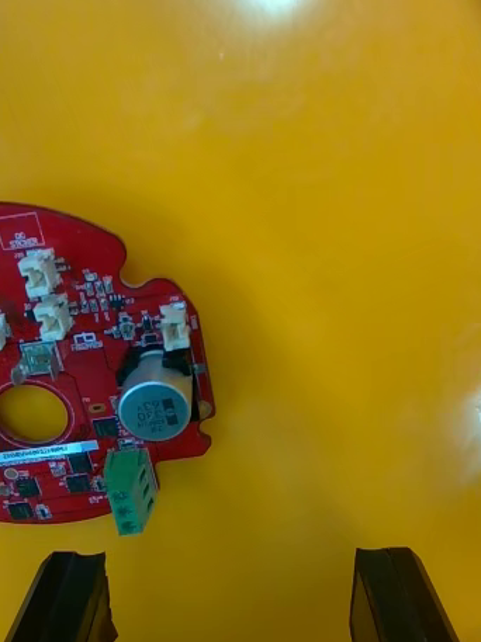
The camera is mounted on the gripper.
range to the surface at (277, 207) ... 13.3 centimeters.
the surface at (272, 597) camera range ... 16.8 centimeters.
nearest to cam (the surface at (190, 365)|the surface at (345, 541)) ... The surface at (190, 365).
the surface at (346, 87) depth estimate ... 12.5 centimeters.
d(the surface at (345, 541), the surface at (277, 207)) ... 9.9 centimeters.
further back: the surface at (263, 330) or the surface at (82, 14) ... The surface at (263, 330).
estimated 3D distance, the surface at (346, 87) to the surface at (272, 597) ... 14.4 centimeters.
